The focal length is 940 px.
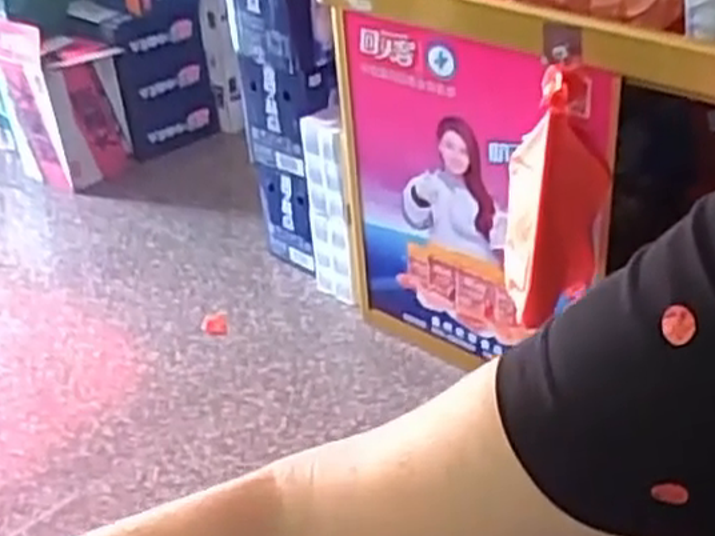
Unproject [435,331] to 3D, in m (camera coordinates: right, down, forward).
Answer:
(0.163, 0.133, 1.963)

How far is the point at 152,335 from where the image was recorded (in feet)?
7.163

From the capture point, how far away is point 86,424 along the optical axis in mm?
1875

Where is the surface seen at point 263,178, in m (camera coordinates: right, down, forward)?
(-0.225, -0.218, 2.340)

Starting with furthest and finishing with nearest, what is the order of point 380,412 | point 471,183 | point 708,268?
point 380,412, point 471,183, point 708,268

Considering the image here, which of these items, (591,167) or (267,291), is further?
(267,291)

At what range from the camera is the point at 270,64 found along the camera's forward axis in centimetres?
211.0

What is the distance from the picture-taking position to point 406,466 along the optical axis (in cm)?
28.3

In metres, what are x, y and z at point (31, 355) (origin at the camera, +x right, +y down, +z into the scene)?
(-0.712, 0.194, 2.151)

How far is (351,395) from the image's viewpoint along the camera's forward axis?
188.5cm

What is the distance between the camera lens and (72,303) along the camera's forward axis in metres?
2.365

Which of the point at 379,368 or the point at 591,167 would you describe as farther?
the point at 379,368

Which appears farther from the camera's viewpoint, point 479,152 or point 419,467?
point 479,152

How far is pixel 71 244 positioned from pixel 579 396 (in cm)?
255.1

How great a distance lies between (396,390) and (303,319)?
36.8cm

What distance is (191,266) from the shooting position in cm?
242.8

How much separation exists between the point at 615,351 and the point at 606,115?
51.05 inches

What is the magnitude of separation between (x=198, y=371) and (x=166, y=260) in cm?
55.1

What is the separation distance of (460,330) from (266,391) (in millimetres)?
414

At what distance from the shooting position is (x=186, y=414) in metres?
1.870

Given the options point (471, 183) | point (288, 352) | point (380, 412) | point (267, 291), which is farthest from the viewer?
point (267, 291)

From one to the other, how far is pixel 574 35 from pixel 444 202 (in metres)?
0.459

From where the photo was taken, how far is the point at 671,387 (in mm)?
233
